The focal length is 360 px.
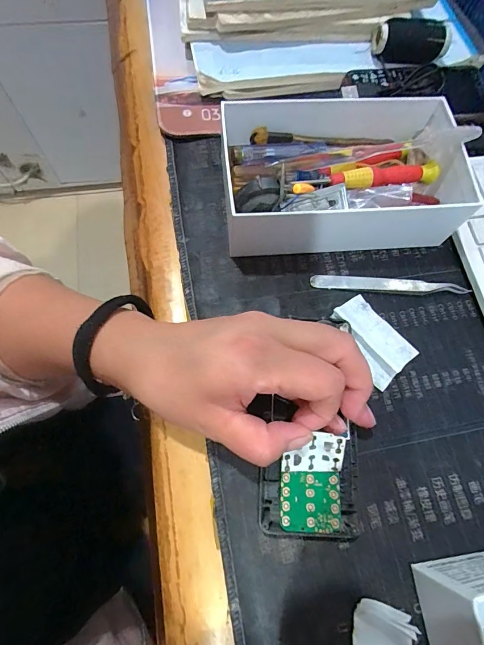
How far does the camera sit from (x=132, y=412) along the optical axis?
42.2 cm

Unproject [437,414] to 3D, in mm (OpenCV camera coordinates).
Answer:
(132, 62, 241)

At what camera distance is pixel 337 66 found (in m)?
0.31

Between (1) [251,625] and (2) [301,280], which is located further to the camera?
(2) [301,280]

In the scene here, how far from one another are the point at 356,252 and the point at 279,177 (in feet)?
0.28

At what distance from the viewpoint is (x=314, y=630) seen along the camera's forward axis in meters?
0.20

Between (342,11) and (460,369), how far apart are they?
0.31 meters

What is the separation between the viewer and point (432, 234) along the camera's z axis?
0.27 metres

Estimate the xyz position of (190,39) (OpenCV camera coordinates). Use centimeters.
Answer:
(-4.6, -24.8, 31.3)

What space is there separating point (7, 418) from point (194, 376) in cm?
15.4

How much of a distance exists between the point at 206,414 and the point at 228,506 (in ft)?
0.23

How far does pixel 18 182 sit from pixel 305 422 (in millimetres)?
1256

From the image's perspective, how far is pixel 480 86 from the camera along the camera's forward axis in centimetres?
31.4

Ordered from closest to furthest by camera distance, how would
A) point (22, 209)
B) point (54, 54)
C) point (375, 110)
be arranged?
1. point (375, 110)
2. point (54, 54)
3. point (22, 209)

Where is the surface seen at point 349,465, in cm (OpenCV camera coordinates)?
(6.5, 8.6, 21.5)

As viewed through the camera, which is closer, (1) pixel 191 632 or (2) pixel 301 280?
(1) pixel 191 632

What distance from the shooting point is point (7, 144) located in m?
0.97

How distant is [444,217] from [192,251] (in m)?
0.18

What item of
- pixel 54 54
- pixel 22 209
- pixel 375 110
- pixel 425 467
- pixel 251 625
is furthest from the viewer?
pixel 22 209

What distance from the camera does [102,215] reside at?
125.5 centimetres

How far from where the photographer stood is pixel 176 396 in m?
0.18

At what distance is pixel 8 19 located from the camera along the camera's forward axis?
71.7cm

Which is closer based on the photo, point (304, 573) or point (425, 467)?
point (304, 573)
